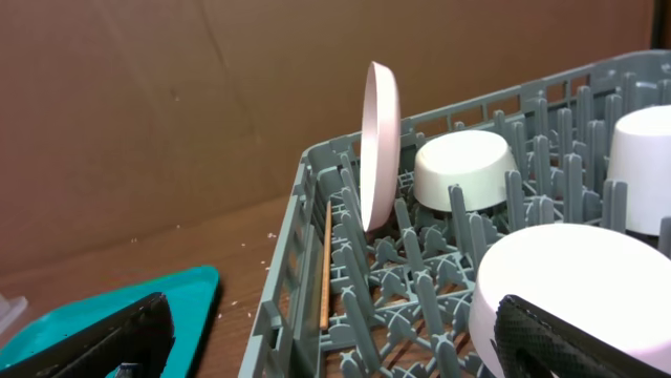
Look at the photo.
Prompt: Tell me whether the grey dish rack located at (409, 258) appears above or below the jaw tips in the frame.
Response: above

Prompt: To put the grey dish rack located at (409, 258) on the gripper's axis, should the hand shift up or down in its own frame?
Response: down

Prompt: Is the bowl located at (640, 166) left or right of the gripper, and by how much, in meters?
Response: right by 0.232

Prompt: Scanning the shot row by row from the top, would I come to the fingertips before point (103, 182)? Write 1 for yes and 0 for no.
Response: 0

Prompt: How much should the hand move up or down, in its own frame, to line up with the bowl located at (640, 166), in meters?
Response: down by 0.020

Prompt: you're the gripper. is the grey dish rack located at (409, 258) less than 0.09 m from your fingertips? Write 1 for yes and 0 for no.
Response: 0

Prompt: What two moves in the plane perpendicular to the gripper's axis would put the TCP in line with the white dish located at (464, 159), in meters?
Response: right by 0.136, then down by 0.048

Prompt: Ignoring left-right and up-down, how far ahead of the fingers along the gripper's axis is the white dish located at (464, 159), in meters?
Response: 0.263

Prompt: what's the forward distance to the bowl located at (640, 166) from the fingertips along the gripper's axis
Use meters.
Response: 0.169

